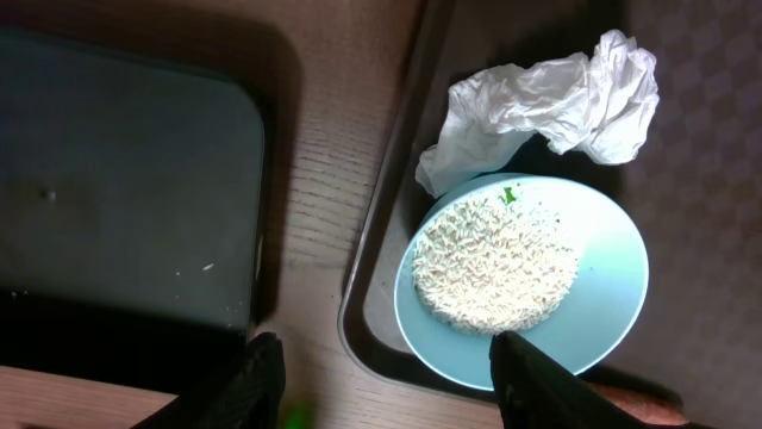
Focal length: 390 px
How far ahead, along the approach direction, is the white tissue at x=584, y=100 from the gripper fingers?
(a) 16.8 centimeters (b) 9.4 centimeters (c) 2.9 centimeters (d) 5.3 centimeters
(b) 9.4 centimeters

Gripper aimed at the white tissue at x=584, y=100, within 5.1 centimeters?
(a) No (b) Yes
(a) No

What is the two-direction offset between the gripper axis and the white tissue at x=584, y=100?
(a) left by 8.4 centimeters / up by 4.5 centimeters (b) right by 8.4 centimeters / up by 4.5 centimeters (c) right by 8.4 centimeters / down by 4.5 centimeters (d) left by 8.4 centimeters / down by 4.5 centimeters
(b) right by 8.4 centimeters / up by 4.5 centimeters

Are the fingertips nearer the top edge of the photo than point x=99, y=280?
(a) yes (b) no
(b) no

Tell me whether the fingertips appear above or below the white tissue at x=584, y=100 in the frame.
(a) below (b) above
(a) below

